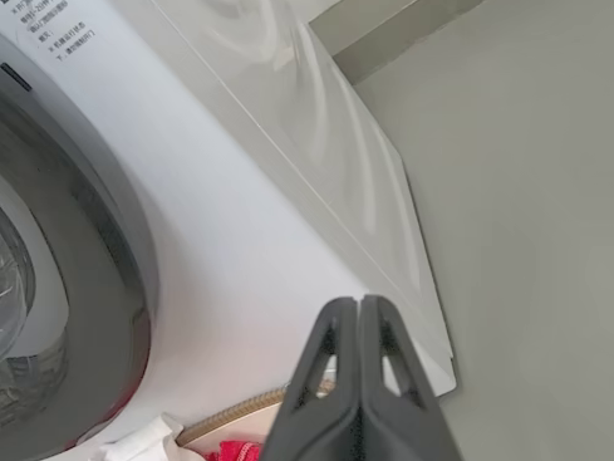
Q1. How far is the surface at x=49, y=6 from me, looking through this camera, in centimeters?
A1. 37.2 cm

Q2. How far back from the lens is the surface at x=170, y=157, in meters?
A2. 0.430 m

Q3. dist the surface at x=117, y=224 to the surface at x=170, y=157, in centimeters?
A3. 5.9 cm

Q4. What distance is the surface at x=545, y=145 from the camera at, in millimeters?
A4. 798 mm

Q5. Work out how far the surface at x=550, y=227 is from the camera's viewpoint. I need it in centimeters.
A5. 69.7 cm

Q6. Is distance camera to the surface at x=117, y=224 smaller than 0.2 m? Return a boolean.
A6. False

